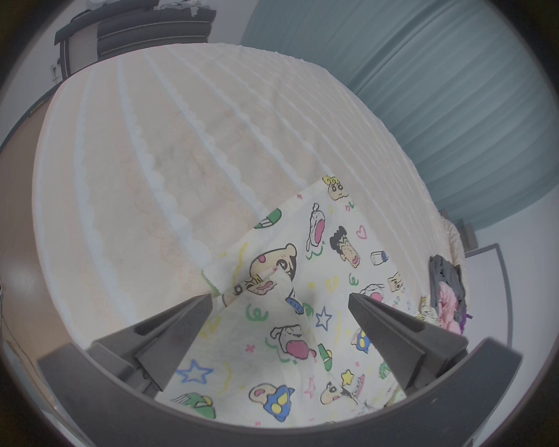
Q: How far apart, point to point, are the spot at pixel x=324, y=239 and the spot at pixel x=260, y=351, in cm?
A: Approximately 14.3 centimetres
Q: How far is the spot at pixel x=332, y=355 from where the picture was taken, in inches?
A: Approximately 5.3 inches
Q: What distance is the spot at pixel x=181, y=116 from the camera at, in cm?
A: Approximately 15.7 centimetres
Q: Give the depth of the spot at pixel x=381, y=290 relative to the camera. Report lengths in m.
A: Approximately 0.207 metres
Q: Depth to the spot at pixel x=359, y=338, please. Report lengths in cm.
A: Approximately 15.8 centimetres
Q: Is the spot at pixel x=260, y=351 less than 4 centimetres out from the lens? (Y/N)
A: N
